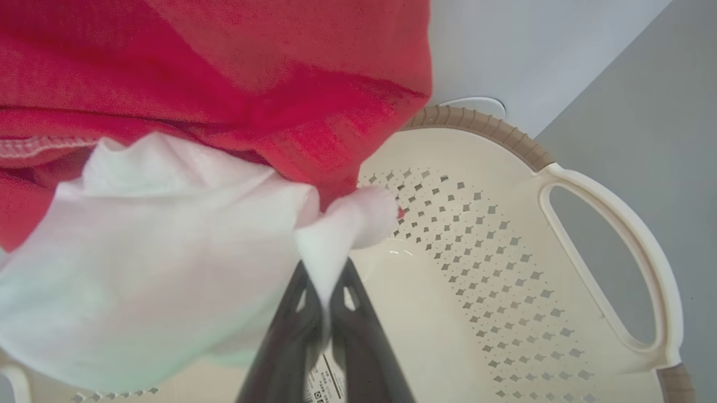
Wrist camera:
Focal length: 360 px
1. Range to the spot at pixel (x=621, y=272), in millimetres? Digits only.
355
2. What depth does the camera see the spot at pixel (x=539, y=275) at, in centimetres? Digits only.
24.2
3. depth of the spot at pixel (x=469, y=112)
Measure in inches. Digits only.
8.6
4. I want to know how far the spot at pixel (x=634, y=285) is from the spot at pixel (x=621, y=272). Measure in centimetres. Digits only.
1.7
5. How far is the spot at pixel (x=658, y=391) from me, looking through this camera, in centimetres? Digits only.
17.3
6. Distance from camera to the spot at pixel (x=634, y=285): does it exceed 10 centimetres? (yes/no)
yes
